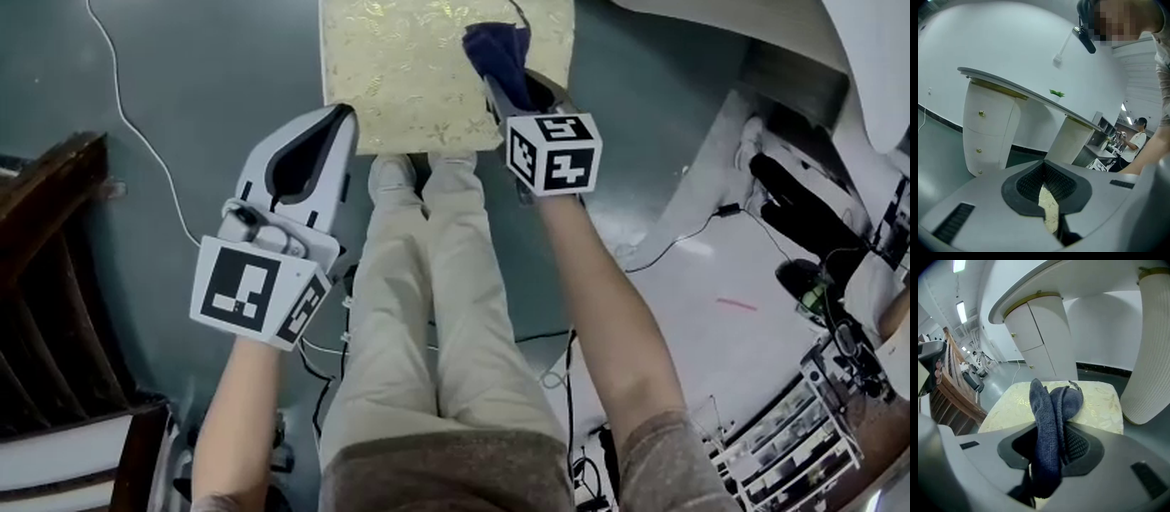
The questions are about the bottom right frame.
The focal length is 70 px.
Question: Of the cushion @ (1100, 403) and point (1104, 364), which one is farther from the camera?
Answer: Point (1104, 364), I'd say.

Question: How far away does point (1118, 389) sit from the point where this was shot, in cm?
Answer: Point (1118, 389) sits about 48.0 cm away.

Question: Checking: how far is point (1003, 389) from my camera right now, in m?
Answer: 1.299 m from the camera.

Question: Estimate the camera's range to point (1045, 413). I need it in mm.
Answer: The camera is 86 mm from point (1045, 413).

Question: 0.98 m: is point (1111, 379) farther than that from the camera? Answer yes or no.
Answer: no

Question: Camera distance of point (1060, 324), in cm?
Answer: Approximately 32.7 cm.

